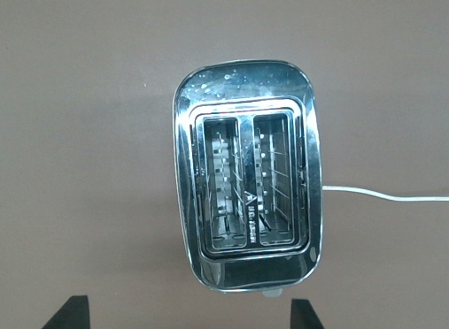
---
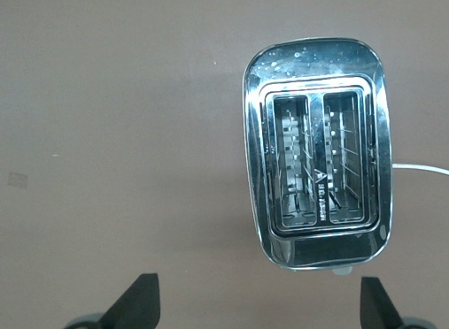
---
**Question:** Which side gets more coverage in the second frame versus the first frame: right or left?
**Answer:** left

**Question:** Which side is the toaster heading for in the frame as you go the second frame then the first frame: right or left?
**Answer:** left

